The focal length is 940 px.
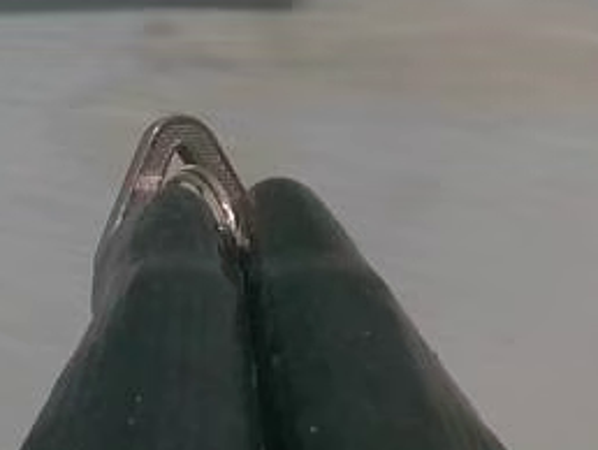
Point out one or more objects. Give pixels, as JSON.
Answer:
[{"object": "metal key ring", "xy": [186, 158]}]

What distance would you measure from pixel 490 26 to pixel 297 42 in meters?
0.048

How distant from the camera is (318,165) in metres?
0.257

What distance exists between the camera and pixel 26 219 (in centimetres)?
26.0

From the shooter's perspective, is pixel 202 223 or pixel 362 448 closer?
pixel 362 448

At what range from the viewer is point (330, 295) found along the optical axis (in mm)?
75

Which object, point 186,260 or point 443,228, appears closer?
point 186,260

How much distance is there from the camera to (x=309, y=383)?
0.221 feet

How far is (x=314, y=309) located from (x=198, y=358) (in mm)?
11

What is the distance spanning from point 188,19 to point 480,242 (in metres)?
0.102

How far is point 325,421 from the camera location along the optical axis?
6.5 cm

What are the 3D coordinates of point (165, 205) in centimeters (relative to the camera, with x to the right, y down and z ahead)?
(-1.3, -0.2, 8.7)

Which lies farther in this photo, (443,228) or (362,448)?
(443,228)

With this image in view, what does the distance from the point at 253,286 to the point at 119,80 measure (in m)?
0.175

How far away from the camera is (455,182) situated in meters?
0.261

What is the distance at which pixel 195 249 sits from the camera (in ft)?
0.258

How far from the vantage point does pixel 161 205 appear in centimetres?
8.7

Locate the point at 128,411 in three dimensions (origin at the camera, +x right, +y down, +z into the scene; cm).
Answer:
(-1.2, 1.3, 6.2)
